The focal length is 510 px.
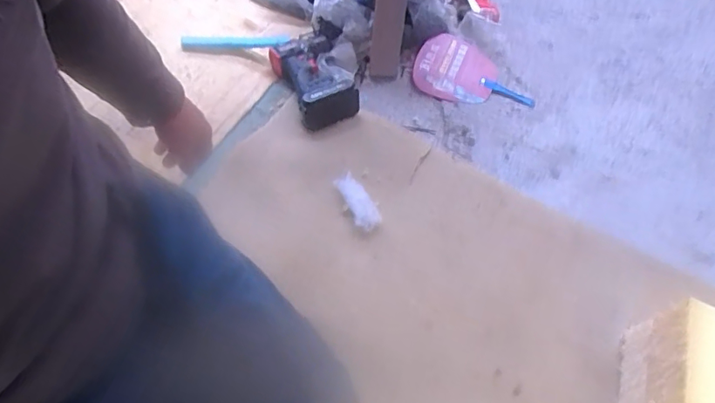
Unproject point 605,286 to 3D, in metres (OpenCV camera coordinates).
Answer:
(0.424, 0.145, 0.881)

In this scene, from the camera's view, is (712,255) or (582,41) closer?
(712,255)

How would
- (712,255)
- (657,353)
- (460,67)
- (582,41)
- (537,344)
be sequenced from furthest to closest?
1. (582,41)
2. (460,67)
3. (712,255)
4. (537,344)
5. (657,353)

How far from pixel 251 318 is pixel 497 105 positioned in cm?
75.4

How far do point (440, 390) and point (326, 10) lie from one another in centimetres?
77.4

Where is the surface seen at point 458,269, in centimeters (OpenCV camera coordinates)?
(17.4, 11.7, 89.0)

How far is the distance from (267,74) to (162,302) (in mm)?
726

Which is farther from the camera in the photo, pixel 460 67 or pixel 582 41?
pixel 582 41

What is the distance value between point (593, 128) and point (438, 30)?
1.271 ft

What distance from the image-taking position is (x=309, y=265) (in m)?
0.856

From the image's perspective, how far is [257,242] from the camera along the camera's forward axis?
860 millimetres

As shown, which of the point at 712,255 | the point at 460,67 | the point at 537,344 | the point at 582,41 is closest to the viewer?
the point at 537,344

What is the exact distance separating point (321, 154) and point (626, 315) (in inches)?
23.07

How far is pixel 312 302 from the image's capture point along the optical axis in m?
0.833

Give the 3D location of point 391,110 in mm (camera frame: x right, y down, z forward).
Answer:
(70, -185, 1048)

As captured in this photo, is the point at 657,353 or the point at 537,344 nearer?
the point at 657,353

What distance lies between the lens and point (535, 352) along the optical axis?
0.819 m

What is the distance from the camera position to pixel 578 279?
887 millimetres

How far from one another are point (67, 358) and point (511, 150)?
0.853 meters

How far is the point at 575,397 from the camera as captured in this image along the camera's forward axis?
77.6cm

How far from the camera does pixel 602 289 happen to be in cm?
87.7

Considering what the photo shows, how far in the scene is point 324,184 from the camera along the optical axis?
91.6 centimetres

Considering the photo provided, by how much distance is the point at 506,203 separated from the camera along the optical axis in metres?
0.953
